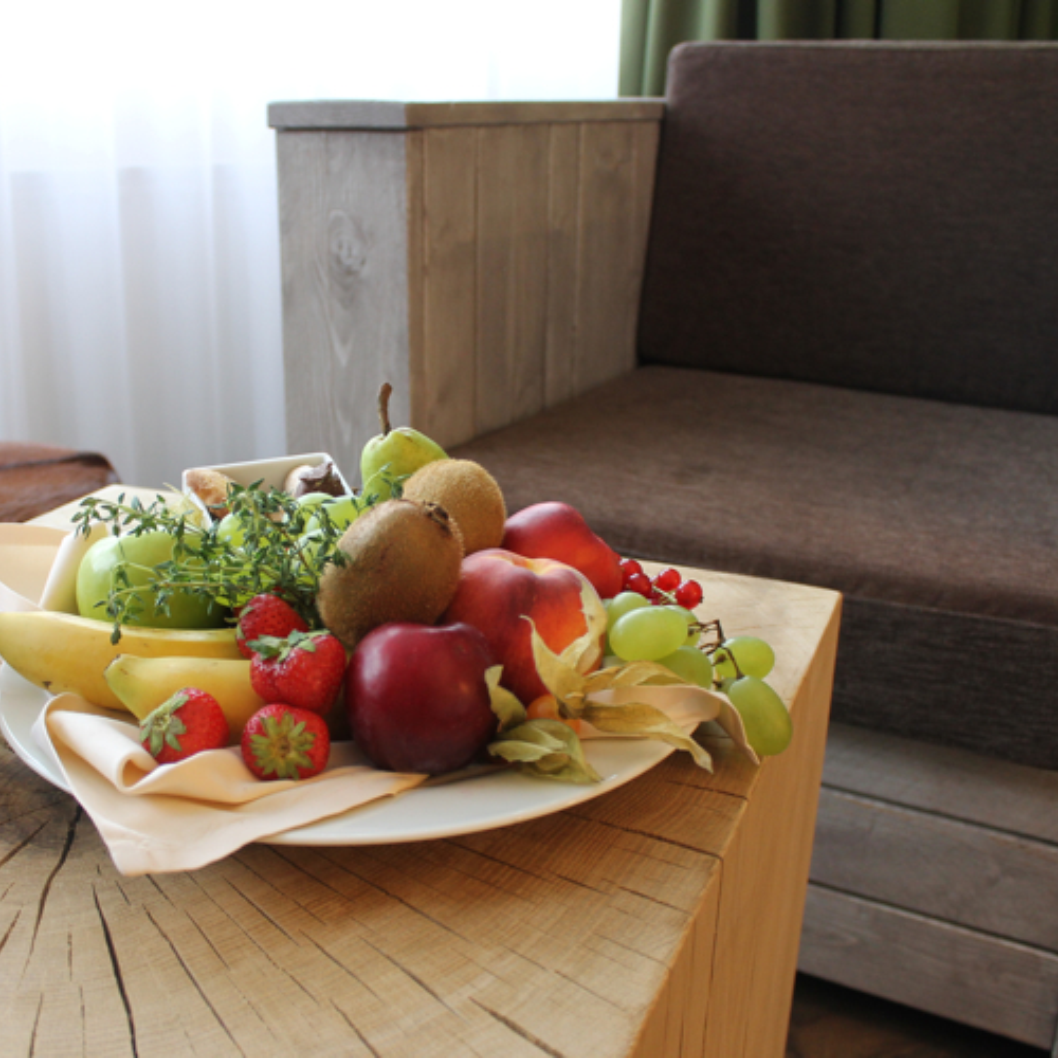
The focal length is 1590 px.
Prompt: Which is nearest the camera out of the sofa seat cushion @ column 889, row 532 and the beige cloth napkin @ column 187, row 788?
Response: beige cloth napkin

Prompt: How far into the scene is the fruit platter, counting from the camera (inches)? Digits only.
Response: 24.5

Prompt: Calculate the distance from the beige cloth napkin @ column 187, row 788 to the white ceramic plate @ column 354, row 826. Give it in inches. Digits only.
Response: 2.6

